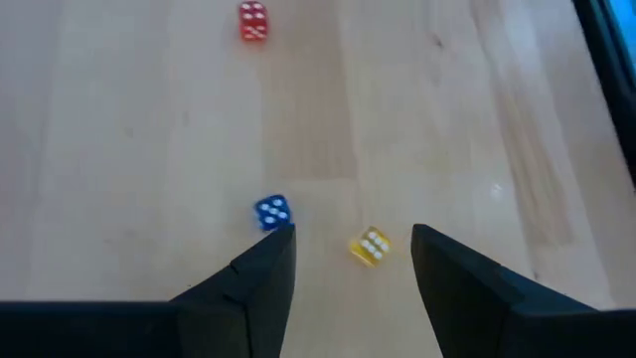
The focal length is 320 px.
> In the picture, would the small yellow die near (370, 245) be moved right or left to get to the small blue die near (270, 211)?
Left.
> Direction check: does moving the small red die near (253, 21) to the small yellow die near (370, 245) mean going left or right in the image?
Right.
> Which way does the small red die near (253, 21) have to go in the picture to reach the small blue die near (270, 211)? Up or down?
Down.
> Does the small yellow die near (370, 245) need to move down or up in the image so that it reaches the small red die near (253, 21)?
Up.
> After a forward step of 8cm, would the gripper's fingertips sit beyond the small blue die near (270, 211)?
Yes.
